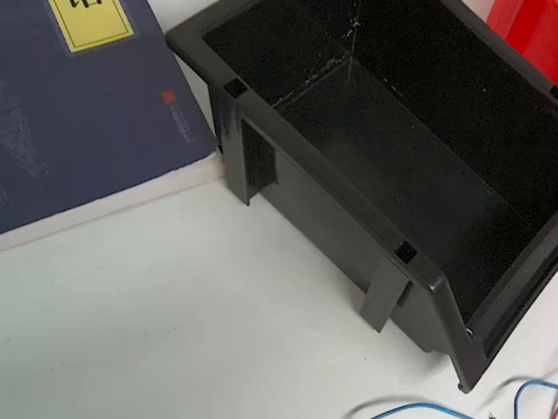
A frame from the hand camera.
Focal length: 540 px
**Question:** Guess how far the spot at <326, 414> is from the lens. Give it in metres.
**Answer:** 0.249 m

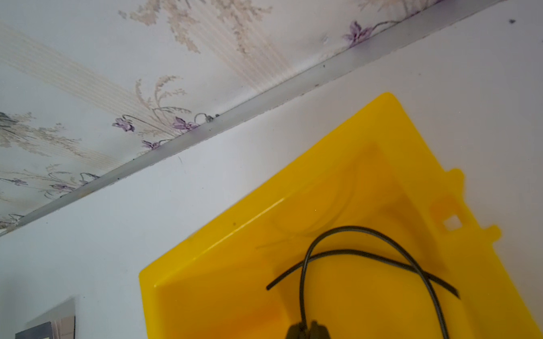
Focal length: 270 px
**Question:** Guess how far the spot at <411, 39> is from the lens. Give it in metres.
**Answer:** 0.160 m

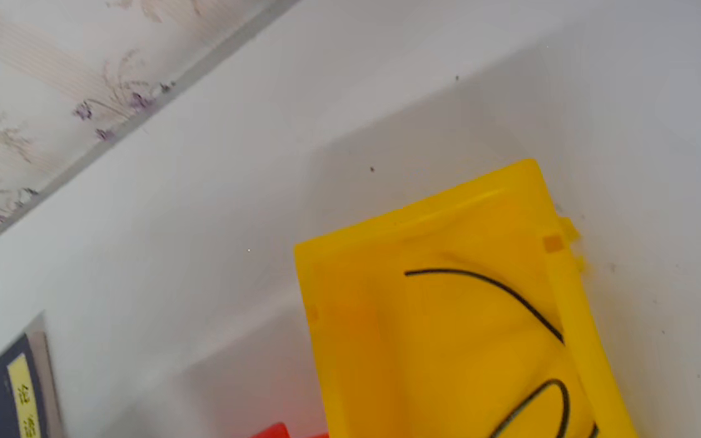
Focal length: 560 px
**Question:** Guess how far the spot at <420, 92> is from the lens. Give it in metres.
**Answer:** 0.369 m

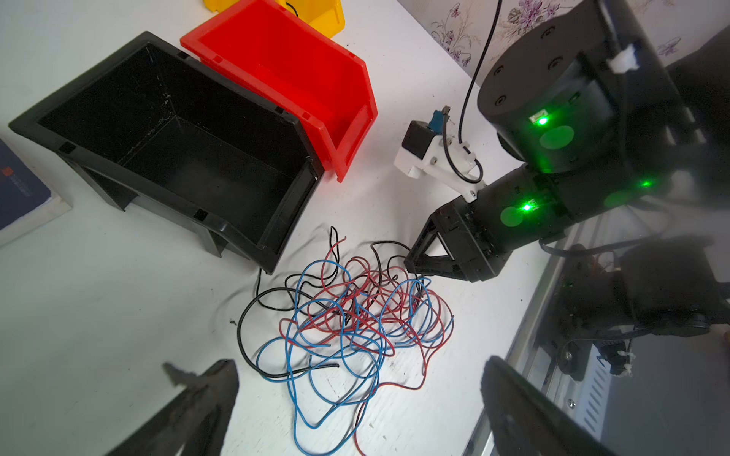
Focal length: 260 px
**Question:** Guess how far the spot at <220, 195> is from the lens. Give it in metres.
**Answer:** 0.259 m

